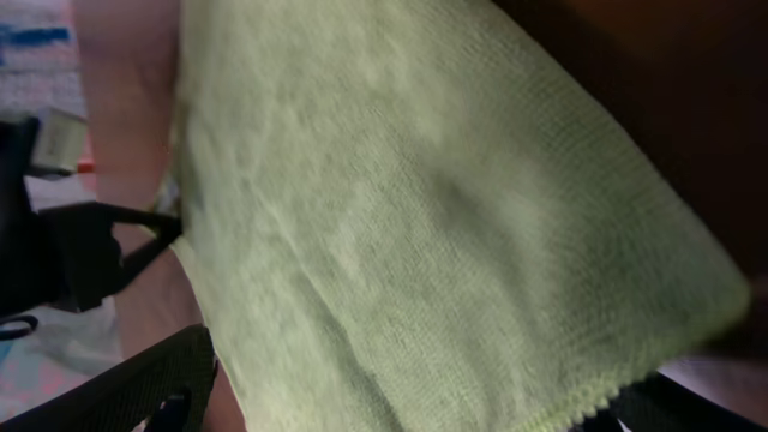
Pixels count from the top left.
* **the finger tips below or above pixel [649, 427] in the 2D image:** above
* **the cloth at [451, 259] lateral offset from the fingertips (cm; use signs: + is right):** 2
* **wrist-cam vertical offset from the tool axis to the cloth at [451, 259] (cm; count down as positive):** -1
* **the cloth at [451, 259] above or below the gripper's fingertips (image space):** above
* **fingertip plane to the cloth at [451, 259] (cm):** 3
